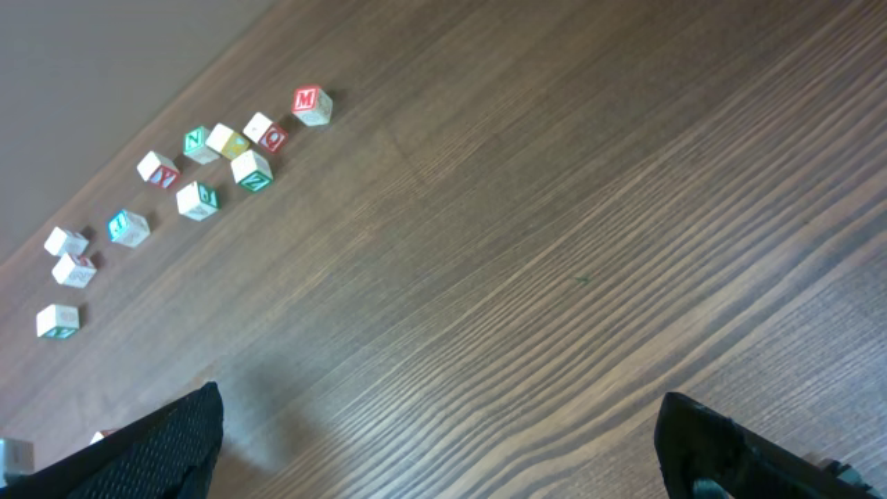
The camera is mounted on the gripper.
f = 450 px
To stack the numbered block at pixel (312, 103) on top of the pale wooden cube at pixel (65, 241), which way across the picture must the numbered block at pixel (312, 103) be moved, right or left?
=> left
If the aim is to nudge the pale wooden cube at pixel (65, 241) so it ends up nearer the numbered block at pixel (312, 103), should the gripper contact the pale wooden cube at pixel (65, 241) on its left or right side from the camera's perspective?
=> left
